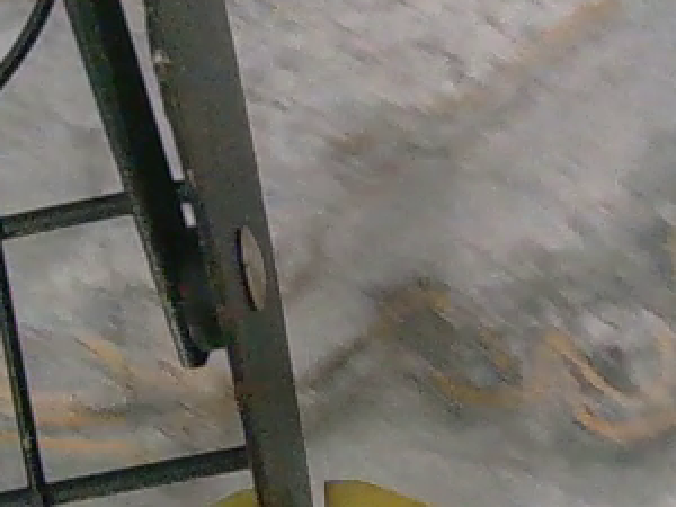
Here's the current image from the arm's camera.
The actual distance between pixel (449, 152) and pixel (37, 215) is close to 66 millimetres.
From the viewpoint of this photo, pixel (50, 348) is 140 millimetres away.
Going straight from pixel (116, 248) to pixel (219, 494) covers 42 millimetres.
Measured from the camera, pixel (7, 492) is 142 millimetres away.
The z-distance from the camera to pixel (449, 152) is 137 millimetres.
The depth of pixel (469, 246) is 138 millimetres.
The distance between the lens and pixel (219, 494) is 141 millimetres.
